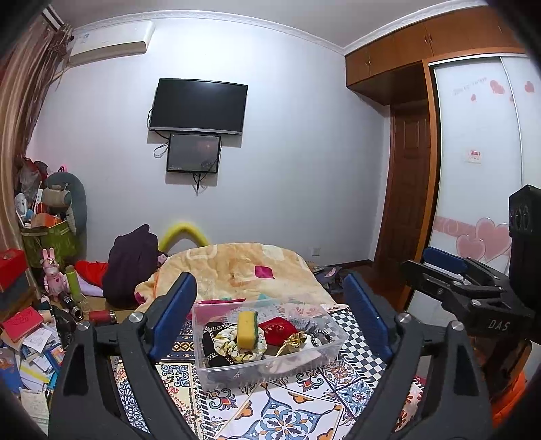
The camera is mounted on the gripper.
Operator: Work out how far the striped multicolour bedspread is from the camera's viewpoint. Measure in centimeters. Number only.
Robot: Striped multicolour bedspread not visible
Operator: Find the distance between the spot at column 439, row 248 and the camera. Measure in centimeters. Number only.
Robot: 106.2
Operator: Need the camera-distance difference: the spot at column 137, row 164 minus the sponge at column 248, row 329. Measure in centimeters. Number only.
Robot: 106.0
